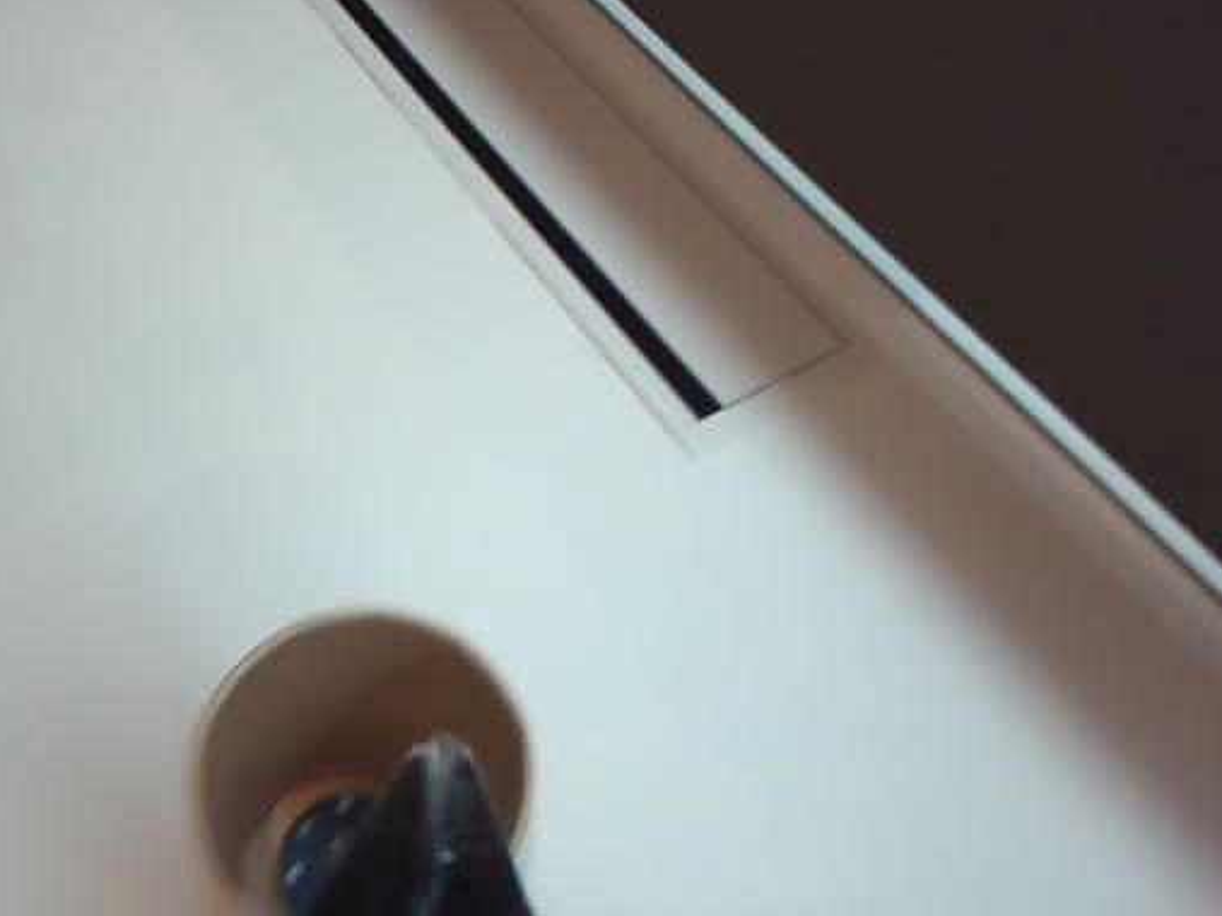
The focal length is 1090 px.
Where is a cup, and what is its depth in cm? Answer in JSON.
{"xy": [326, 705], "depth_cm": 27.1}
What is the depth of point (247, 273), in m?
0.432
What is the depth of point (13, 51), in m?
0.484
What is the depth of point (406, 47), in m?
0.548
